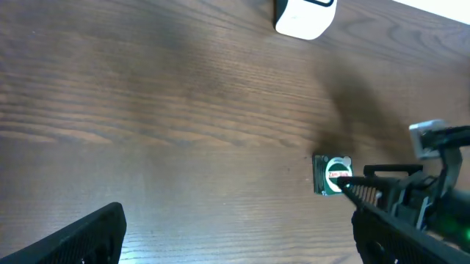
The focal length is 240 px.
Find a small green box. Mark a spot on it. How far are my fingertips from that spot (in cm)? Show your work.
Where the fingertips would meet: at (234, 216), depth ≈ 9.5 cm
Small green box: at (332, 167), depth ≈ 38.1 cm
Ahead = object depth - fingertip depth = 38.1 - 9.5 = 28.6 cm
Right of the fingertips ≈ 15.3 cm
Down from the fingertips ≈ 2.2 cm
Total distance = sqrt(ahead^2 + right^2 + down^2) = sqrt(28.6^2 + 15.3^2 + 2.2^2) = 32.5 cm
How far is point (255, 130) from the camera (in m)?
0.37
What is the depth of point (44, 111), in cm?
28.2
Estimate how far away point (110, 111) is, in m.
0.31
